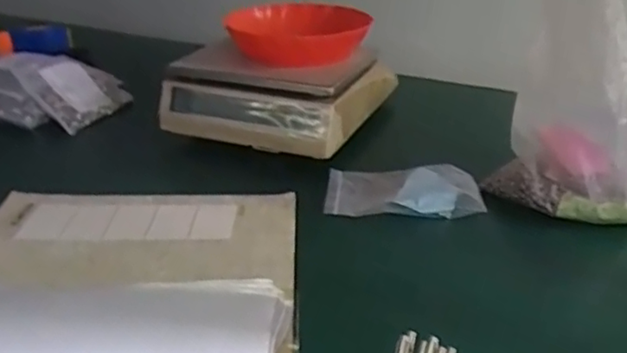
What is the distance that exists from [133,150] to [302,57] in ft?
1.197

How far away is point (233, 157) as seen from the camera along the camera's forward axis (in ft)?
2.893

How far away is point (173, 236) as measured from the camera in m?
0.676

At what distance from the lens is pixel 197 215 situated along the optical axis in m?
0.711

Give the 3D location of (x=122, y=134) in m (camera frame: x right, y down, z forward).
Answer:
(-0.300, -0.066, 1.003)

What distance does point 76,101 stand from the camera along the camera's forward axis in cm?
93.5

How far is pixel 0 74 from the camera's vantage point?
1.020 metres

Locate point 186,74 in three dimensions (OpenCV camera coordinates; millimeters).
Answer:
(-172, -137, 862)

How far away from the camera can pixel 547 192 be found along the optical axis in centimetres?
71.3

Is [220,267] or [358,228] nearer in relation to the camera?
[220,267]

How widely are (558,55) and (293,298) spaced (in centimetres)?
38.5

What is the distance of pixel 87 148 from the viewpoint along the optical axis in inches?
36.55

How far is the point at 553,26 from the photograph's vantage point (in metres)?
0.689

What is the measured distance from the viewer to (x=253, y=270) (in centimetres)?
61.4

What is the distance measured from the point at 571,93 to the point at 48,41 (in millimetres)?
974

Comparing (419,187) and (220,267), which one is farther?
(419,187)

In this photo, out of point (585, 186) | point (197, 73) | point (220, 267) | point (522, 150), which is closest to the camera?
point (220, 267)

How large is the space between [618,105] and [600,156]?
5.7 centimetres

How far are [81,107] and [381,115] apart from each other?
0.454 metres

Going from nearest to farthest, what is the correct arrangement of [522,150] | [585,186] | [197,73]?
[585,186]
[522,150]
[197,73]

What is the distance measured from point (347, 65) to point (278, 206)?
21.4cm

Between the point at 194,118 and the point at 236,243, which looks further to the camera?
the point at 194,118

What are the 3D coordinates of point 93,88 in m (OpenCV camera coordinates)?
(-0.333, -0.133, 0.970)
